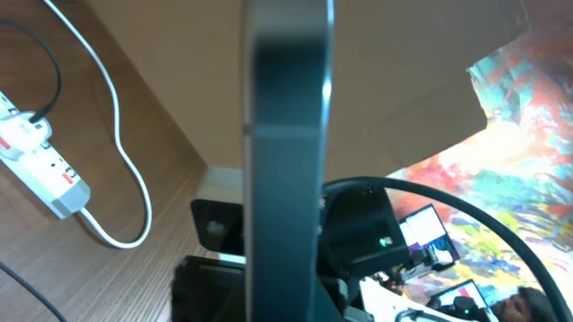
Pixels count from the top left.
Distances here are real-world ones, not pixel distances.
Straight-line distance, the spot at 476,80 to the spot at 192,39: 75.1 inches.
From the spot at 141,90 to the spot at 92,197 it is 13.5 inches.
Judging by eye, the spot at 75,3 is 28.7 inches from the camera.
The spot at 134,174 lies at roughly 25.4 inches from the camera.
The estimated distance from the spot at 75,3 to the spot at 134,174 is 16.1 inches.
